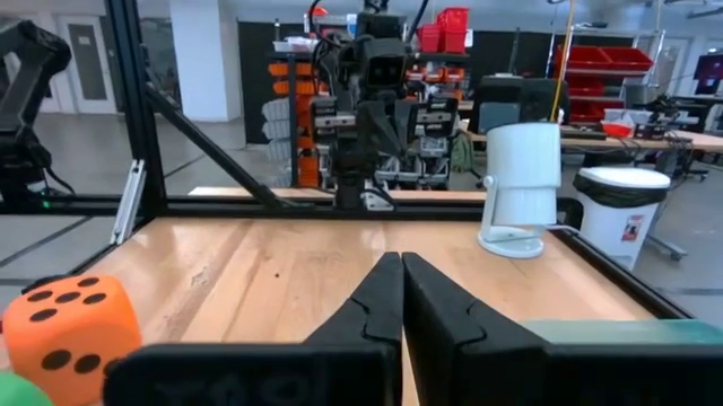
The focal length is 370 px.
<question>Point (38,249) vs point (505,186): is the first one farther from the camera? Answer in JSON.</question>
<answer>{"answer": true}</answer>
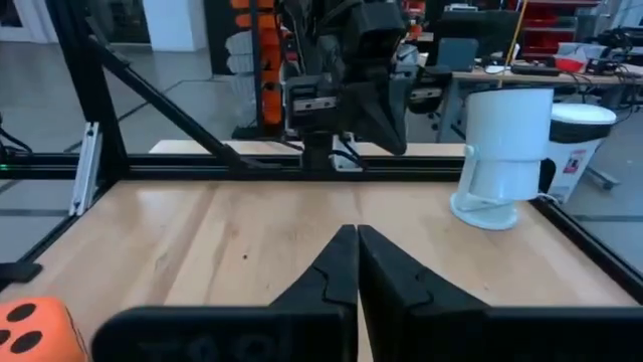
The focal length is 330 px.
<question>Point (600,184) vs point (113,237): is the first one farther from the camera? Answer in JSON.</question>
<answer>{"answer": true}</answer>
